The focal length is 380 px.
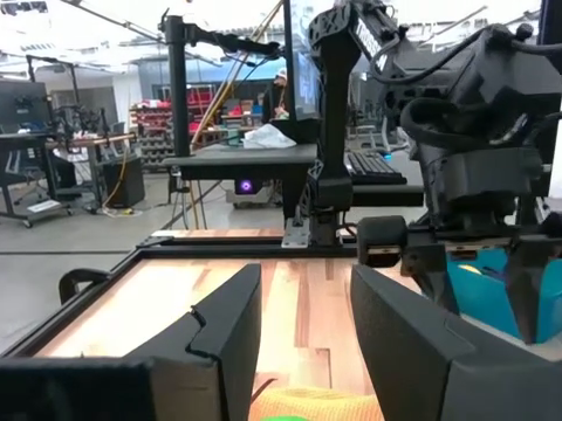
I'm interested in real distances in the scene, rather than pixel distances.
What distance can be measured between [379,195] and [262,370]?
640 millimetres

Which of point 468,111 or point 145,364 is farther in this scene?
point 468,111

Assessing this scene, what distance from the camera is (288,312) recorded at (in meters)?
0.536

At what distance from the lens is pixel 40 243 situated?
313.3cm

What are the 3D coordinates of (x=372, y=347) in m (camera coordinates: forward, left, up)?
(0.088, -0.021, -0.032)

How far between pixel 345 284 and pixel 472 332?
0.561 m

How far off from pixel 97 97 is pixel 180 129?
407.8 centimetres

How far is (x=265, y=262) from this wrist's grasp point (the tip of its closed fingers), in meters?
0.612

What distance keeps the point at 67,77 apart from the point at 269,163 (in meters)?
4.436

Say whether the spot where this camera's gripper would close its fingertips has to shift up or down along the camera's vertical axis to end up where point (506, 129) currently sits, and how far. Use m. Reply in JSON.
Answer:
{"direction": "up", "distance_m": 0.085}

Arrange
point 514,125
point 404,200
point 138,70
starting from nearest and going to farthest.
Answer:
point 514,125 < point 404,200 < point 138,70

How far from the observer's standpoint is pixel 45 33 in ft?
13.585

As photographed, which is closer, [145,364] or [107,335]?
[145,364]

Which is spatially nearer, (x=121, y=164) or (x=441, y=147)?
(x=441, y=147)

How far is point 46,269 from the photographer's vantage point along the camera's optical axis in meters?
2.616

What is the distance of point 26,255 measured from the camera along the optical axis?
2.887m

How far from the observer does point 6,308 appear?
2.105m

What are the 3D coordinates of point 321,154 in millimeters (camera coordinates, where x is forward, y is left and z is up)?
(676, -71, 99)

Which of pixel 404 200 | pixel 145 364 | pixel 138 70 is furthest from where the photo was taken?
pixel 138 70

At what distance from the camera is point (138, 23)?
4175 millimetres

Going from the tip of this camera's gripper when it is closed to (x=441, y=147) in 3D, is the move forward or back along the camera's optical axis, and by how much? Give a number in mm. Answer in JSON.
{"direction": "forward", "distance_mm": 216}

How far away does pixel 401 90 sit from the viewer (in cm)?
38.7

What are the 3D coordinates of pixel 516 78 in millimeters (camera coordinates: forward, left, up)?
(283, -175, 98)

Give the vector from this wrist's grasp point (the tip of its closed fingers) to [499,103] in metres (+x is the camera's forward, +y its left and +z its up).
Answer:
(0.184, -0.160, 0.102)

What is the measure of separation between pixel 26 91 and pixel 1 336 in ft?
9.020

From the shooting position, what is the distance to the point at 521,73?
0.937 ft

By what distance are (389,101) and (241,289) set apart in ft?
1.188
